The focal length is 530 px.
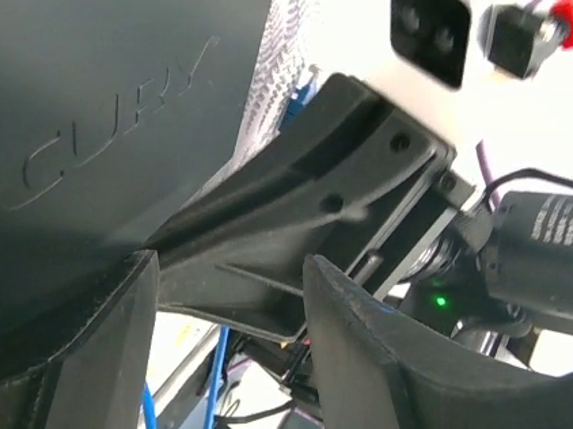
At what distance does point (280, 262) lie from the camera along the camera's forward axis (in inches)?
8.09

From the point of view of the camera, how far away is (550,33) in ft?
0.63

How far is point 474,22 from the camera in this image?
0.630 feet

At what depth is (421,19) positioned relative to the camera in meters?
0.21

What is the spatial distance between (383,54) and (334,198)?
0.257 ft

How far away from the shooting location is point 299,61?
0.906ft

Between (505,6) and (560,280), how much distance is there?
0.12m

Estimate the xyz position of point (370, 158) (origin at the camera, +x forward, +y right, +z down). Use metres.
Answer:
(0.199, 0.030, -0.021)

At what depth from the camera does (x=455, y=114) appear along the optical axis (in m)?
0.21

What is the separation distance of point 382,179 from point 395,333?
0.359ft

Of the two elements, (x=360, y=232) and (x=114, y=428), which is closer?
(x=114, y=428)

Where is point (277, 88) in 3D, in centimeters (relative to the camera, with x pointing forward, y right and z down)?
(26.7, -0.5, -6.3)

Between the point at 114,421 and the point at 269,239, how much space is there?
0.331 feet

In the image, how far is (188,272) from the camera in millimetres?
184

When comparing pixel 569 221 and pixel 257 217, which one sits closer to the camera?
pixel 257 217

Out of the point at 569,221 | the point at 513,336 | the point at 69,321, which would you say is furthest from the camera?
the point at 513,336

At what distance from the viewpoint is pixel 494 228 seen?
0.872ft

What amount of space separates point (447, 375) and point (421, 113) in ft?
0.53

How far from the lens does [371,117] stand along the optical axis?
21.7 centimetres

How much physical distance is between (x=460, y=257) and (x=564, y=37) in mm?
125

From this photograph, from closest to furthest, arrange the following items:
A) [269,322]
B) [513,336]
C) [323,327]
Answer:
[323,327] < [269,322] < [513,336]

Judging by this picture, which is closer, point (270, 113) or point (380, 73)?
point (380, 73)

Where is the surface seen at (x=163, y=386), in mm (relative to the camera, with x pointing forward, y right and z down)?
(395, -92, 129)
